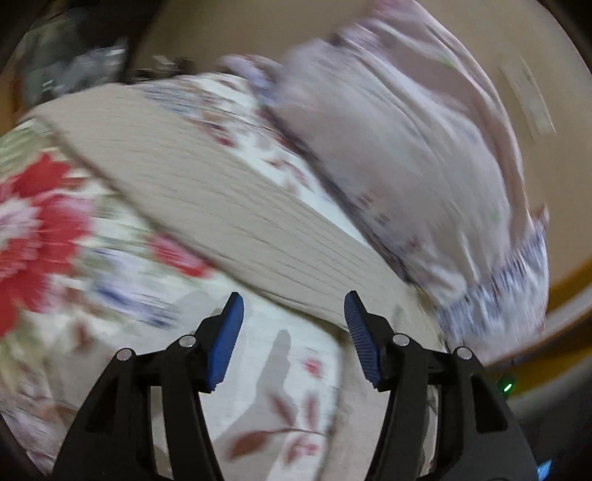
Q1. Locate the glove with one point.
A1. I can't find the glove in this picture.

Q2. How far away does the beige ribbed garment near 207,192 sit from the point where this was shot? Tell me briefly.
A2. Roughly 15cm from the viewpoint.

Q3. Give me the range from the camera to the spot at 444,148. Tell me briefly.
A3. I'd say 23cm.

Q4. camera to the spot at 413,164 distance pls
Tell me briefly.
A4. Roughly 25cm from the viewpoint.

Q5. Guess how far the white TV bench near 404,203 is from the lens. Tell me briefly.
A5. This photo doesn't show any white TV bench.

